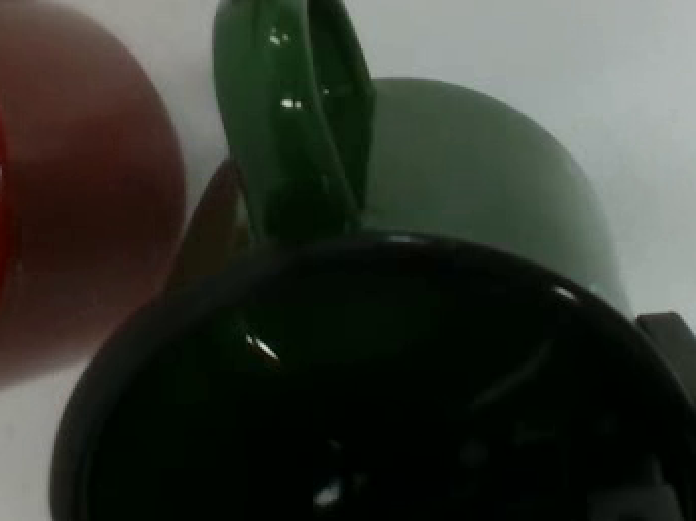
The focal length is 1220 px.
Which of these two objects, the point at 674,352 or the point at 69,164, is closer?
the point at 674,352

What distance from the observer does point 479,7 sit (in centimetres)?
26.5

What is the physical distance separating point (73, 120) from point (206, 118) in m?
0.06

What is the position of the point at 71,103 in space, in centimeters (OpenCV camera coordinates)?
(-5.1, -2.9, 23.1)

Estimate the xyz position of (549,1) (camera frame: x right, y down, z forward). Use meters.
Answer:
(0.044, -0.056, 0.261)

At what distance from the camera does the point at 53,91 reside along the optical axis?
0.23m

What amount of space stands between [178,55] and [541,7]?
83 mm

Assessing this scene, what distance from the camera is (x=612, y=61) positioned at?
25.9 centimetres

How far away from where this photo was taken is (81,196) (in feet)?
0.74

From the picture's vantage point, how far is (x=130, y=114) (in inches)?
10.14

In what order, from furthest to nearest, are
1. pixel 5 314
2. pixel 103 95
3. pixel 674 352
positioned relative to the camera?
pixel 103 95
pixel 5 314
pixel 674 352

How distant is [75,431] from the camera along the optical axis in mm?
157

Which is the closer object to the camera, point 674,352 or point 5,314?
point 674,352

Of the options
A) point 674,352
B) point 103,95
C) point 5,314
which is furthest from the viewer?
point 103,95

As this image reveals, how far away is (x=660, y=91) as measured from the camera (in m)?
0.26

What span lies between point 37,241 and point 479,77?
10.4cm

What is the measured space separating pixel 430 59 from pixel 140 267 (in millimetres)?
77

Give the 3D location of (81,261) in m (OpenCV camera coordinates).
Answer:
(-0.048, 0.000, 0.229)

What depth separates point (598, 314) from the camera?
0.15m

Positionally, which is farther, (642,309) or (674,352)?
(642,309)

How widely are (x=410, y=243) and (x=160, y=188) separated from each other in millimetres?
128

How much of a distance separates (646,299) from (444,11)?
3.03 inches

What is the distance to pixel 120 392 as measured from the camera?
0.15 m
